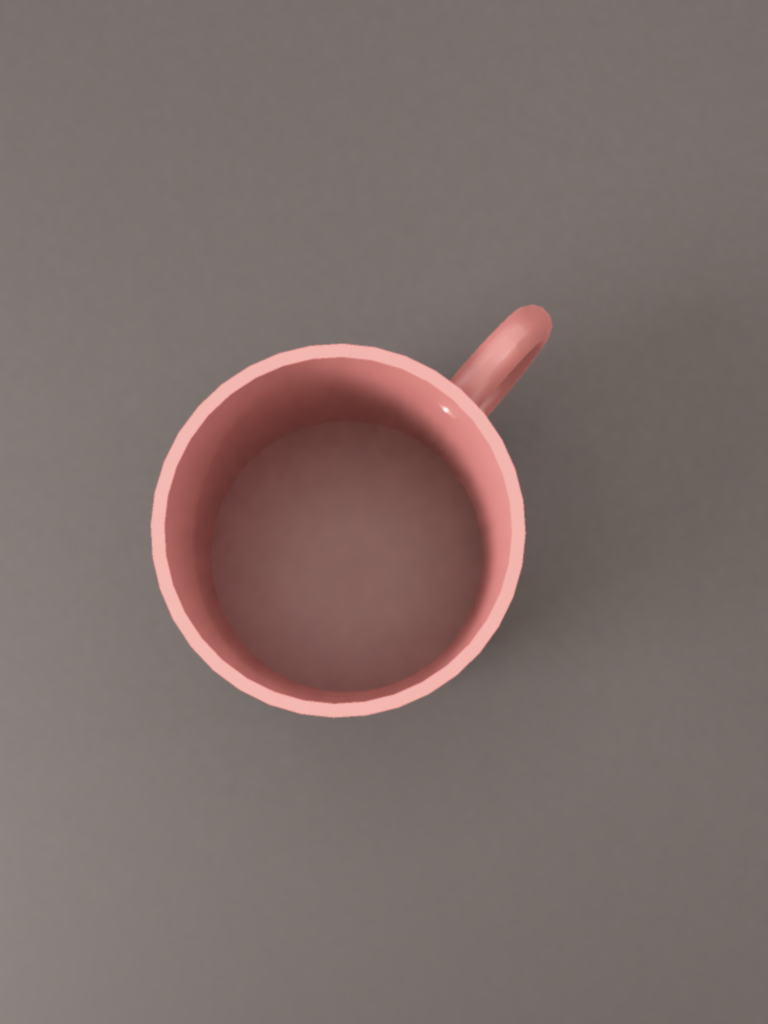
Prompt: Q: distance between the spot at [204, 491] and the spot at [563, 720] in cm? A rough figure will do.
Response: about 13 cm

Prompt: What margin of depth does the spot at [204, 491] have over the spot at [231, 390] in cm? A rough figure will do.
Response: about 6 cm

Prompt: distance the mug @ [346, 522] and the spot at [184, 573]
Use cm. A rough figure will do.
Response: about 9 cm

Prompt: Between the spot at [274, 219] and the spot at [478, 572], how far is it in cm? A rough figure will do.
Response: about 12 cm

